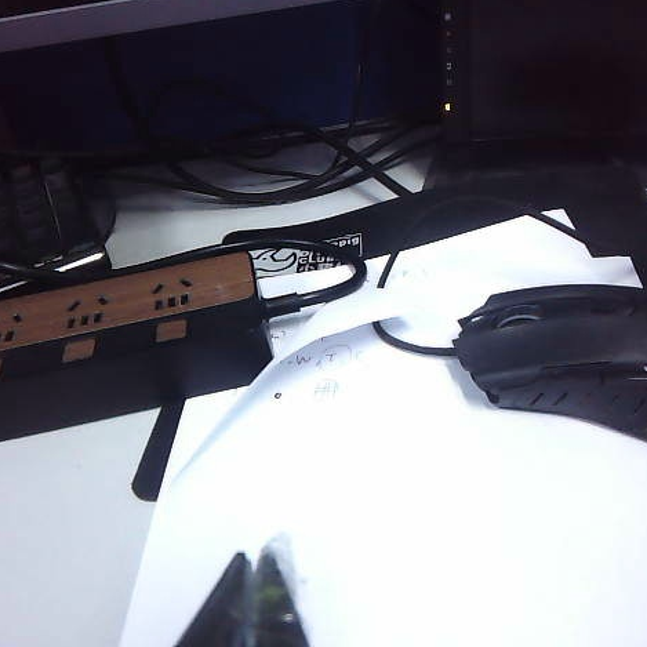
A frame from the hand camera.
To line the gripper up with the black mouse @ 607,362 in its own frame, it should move 4.7 in right and 2.4 in down.
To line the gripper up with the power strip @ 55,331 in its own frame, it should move 4.6 in left and 3.2 in down.
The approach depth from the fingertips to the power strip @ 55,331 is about 7.3 in.
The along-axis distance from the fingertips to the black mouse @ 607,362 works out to 5.4 in.
